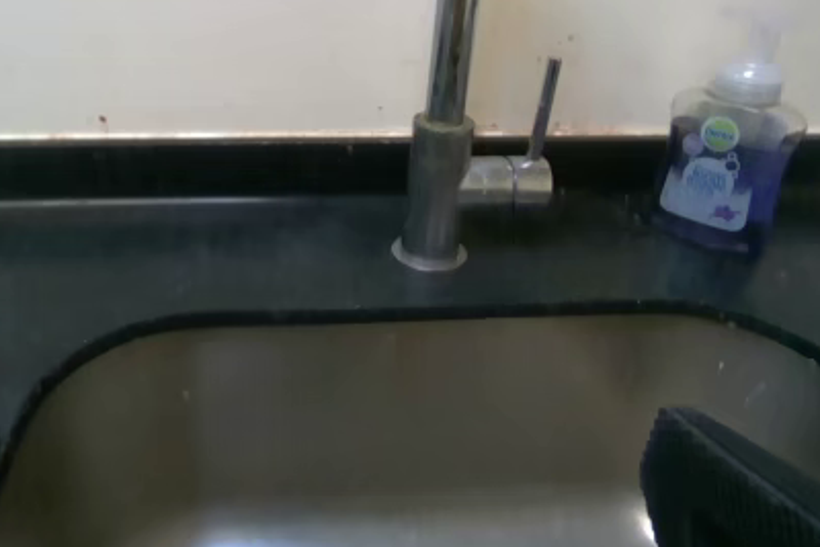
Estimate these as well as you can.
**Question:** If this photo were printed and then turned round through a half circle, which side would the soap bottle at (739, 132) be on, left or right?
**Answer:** Left.

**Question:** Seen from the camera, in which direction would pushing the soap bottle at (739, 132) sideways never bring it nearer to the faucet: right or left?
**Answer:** Right.

